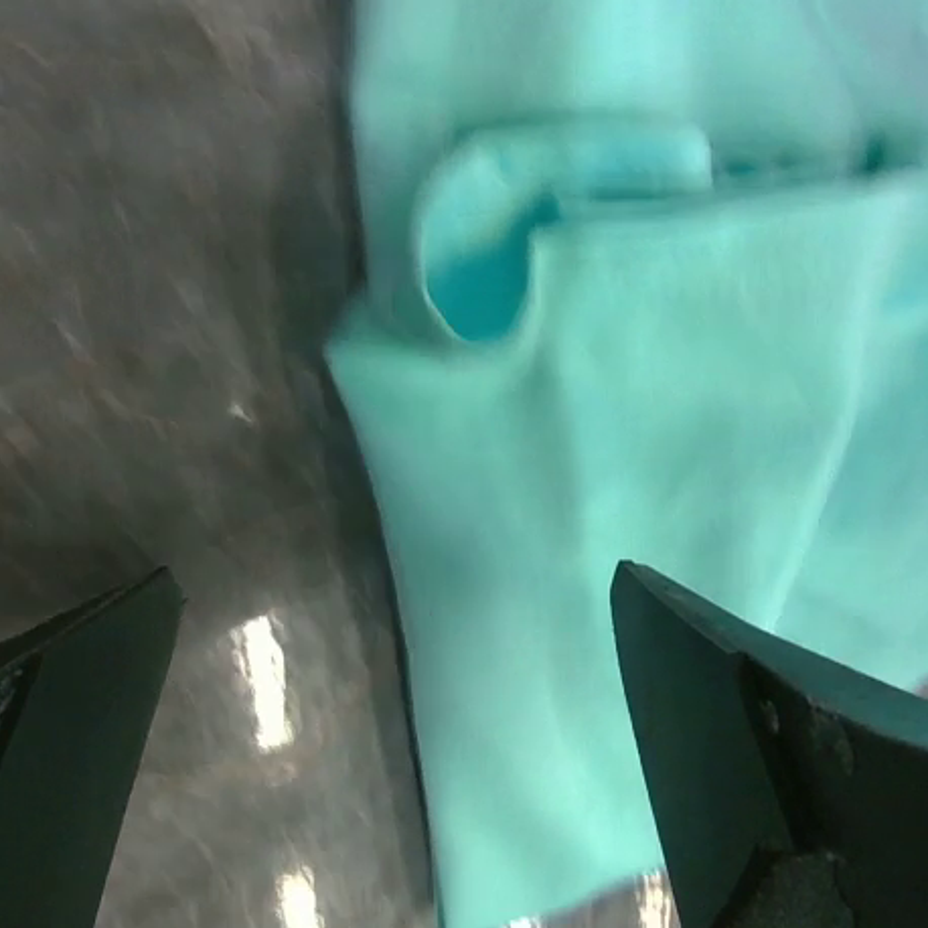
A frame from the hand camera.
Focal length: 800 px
Along the approach direction, how far must the gripper still advance to reach the mint cloth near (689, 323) (centimeters)? 5.2
Which way should the end effector shift to line up with the mint cloth, left or right? right
